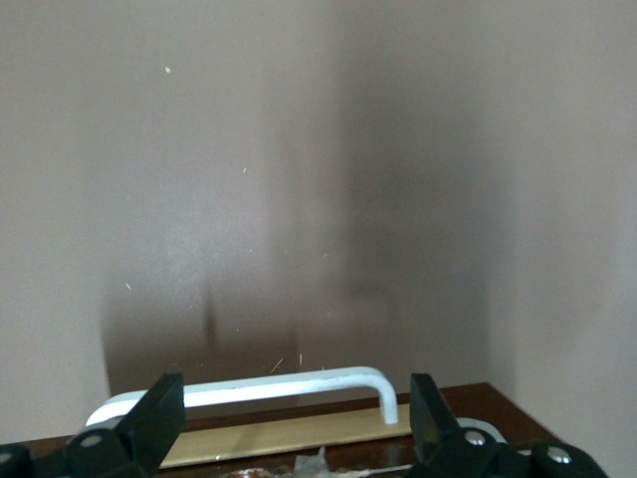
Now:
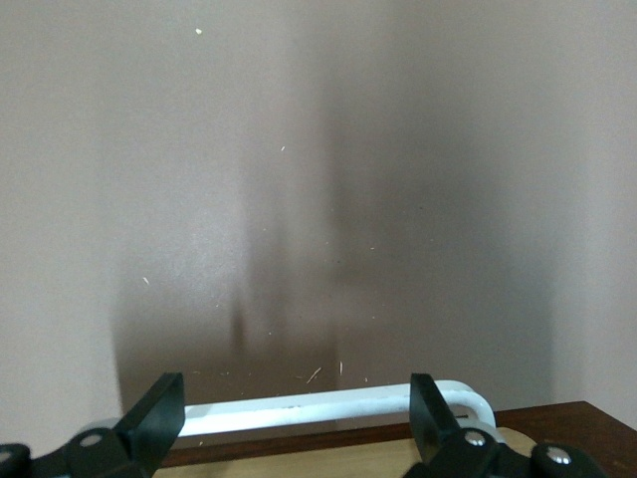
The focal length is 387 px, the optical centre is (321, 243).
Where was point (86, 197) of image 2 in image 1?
[73, 216]
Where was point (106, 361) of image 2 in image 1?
[96, 357]
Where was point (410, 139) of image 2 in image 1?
[357, 160]
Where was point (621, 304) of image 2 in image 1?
[546, 299]
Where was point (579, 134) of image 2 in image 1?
[507, 152]
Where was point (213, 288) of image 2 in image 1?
[187, 292]
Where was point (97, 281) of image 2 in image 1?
[85, 288]
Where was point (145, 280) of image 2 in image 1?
[128, 286]
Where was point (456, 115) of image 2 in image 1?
[397, 137]
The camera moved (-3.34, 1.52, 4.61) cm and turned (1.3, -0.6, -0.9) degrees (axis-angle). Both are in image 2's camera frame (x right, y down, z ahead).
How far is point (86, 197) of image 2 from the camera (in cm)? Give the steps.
Match in image 1: (73, 216)
Lens distortion: small
Without the rotation = (73, 216) rotated by (-1.3, 0.6, 0.9) degrees = (79, 221)
Parallax in y = 221 − 197 = 24 px
Pixels from centre = 221 − 243 = -22 px
Depth = (focal length × move down − pixels from centre × move ahead) ÷ parallax = (387 × 1.52 − (-22) × 4.61) ÷ 24 = (588.24 − (-101.42)) ÷ 24 = 689.66 ÷ 24 = 28.7 cm
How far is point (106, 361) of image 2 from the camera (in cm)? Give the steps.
Match in image 1: (96, 357)
Lens distortion: small
Without the rotation = (96, 357) rotated by (-1.3, 0.6, 0.9) degrees = (98, 362)
Parallax in x = 98 − 106 = -8 px, too small to triangulate
Depth ≈ 29.5 cm
